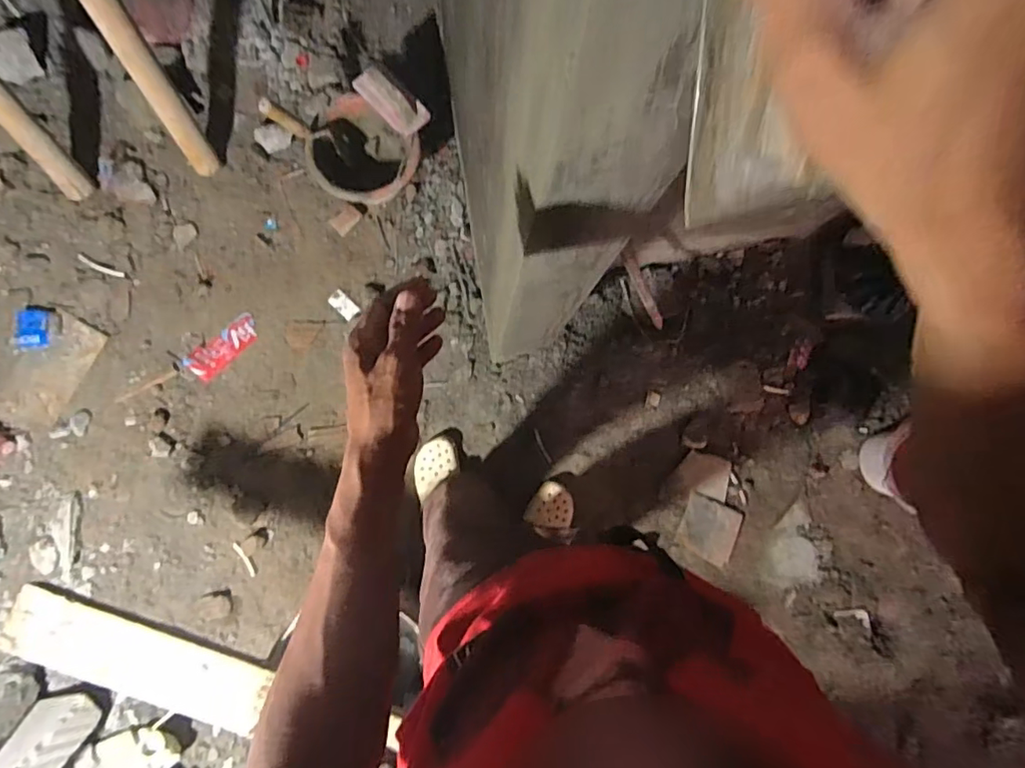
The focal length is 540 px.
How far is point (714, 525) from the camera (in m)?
1.385
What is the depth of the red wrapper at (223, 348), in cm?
134.4
